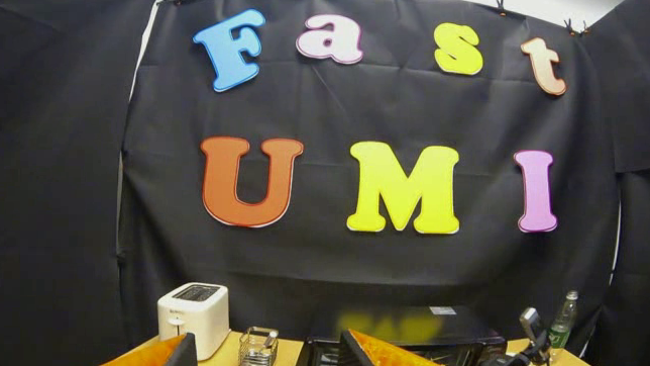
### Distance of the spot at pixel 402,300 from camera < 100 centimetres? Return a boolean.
true

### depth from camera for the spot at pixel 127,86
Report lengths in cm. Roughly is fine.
I'd estimate 86 centimetres.

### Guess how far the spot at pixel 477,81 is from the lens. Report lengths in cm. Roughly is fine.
96 centimetres, roughly.

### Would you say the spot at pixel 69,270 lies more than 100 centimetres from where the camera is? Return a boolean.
false

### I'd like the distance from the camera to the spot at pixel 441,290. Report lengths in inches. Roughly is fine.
Roughly 32 inches from the viewpoint.

